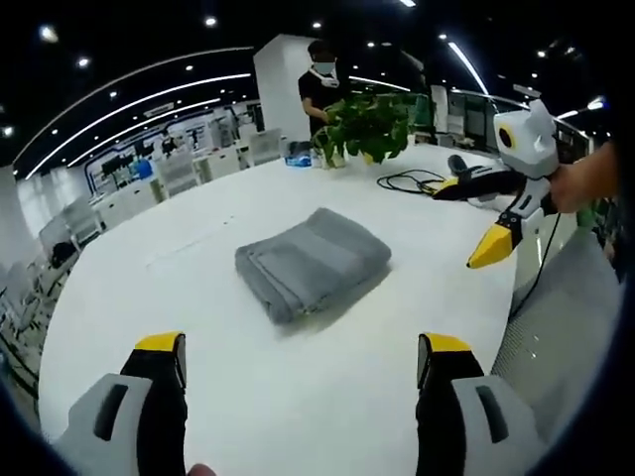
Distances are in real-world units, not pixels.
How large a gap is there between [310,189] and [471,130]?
610.0 cm

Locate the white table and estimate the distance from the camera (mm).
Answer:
[199, 377], 187 mm

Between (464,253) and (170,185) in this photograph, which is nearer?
(464,253)

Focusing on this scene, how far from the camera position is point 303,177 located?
787 mm

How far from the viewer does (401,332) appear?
220 millimetres

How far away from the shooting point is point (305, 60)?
2.499 m

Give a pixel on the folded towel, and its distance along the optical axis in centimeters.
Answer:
(311, 261), 29.9 centimeters

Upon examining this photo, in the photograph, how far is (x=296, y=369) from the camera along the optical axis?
0.199m

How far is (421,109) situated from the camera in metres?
1.368

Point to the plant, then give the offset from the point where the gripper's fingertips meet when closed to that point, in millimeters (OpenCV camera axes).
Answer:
(365, 124), offset (180, -438, 478)

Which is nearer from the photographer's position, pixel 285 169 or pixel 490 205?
pixel 490 205

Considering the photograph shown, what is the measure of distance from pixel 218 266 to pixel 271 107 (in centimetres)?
404.6

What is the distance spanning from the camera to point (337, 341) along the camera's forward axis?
0.736ft

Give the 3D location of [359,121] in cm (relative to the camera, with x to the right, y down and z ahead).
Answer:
(15.9, -40.0, 60.5)

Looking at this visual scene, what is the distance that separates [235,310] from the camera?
0.278 metres

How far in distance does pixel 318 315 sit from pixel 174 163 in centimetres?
283.4

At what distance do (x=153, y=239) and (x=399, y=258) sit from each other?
2.158ft

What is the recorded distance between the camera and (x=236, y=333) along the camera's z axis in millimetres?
244

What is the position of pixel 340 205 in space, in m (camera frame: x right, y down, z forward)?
(0.074, -0.092, 0.527)

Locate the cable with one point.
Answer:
[409, 180]

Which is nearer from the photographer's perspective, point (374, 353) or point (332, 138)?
point (374, 353)
